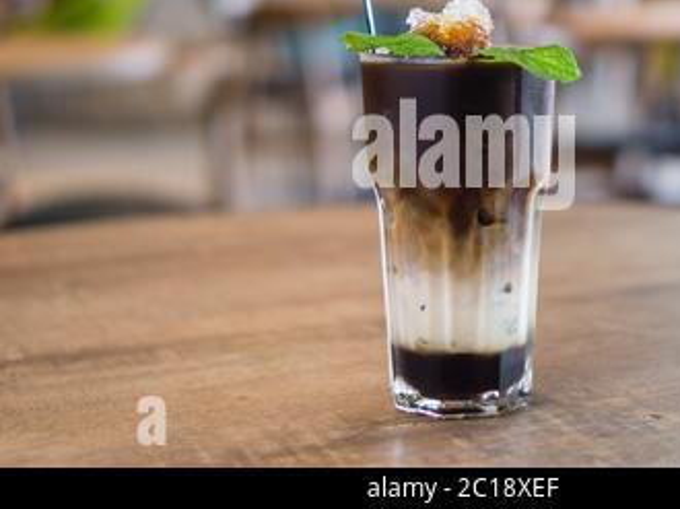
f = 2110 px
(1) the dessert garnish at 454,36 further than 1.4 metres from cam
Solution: No
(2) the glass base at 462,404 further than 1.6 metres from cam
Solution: No
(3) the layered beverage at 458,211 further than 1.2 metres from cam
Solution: No
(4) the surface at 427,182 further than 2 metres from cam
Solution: No
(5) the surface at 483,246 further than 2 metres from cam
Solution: No
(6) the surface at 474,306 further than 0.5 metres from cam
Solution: Yes
